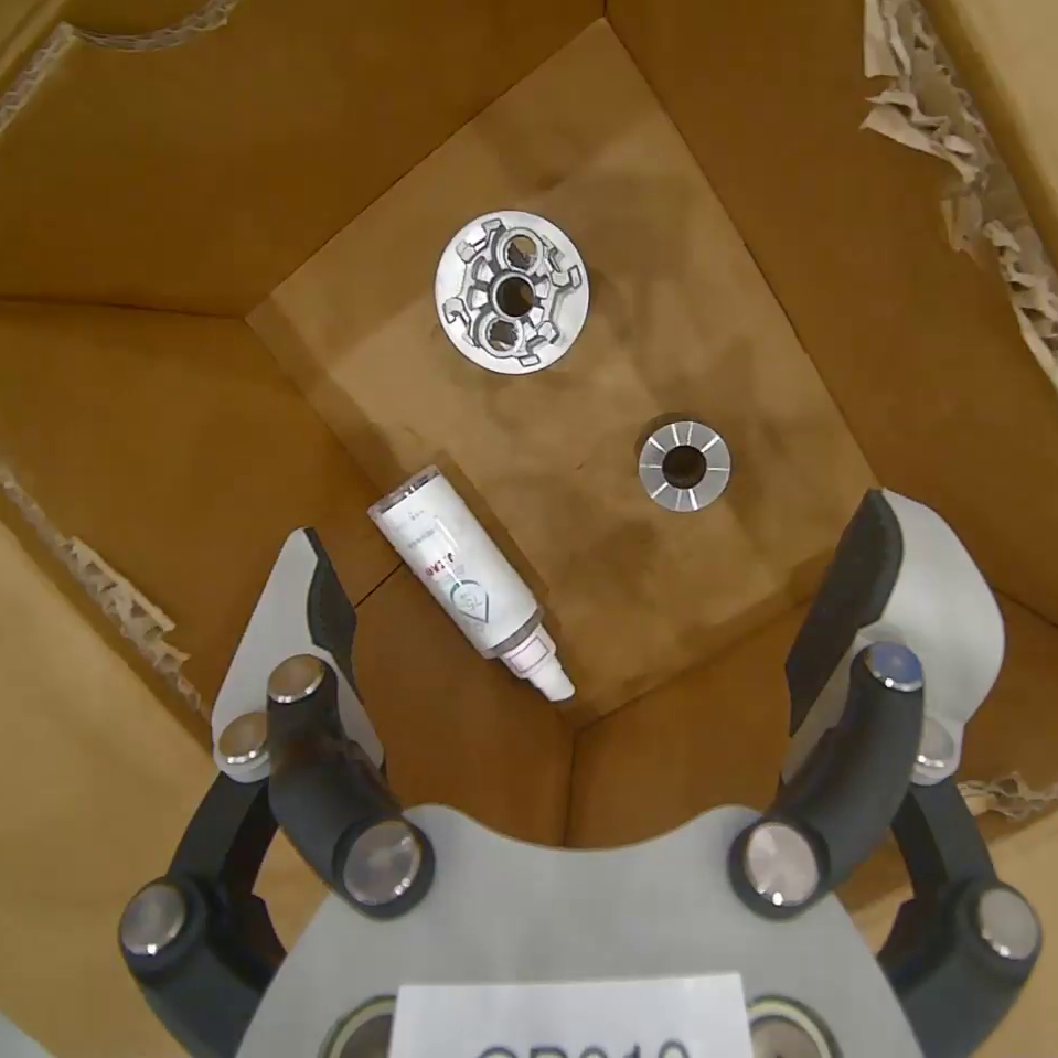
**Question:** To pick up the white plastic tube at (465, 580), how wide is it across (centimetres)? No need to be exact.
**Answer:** Somewhere near 4 centimetres.

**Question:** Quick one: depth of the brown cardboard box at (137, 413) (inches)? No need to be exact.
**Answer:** Its depth is about 7 inches.

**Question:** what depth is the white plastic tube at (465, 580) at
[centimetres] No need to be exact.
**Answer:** Estimated at 26 centimetres.

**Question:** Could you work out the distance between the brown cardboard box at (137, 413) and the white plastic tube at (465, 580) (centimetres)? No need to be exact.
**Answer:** Around 14 centimetres.

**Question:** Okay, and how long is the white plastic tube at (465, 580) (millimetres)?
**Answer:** That's around 138 millimetres.

